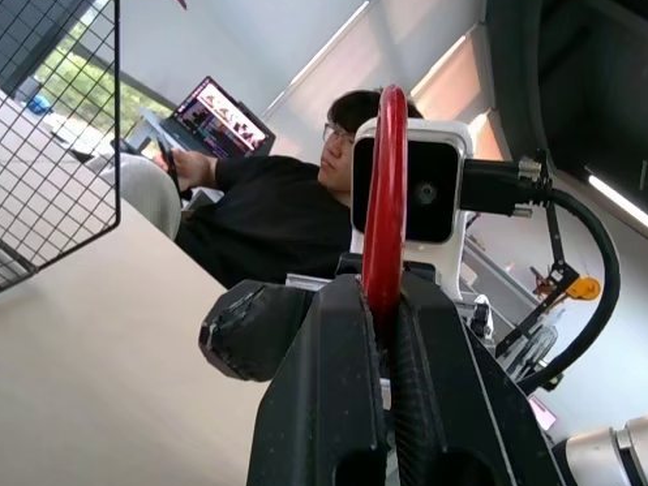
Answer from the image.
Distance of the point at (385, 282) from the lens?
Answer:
8.5 cm.
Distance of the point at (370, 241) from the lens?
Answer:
8.7 cm.
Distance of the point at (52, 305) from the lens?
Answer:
35.5 cm.
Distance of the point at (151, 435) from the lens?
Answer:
31.6 cm.
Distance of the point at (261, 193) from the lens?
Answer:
101.7 cm.
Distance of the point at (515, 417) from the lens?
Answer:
6.3 cm.
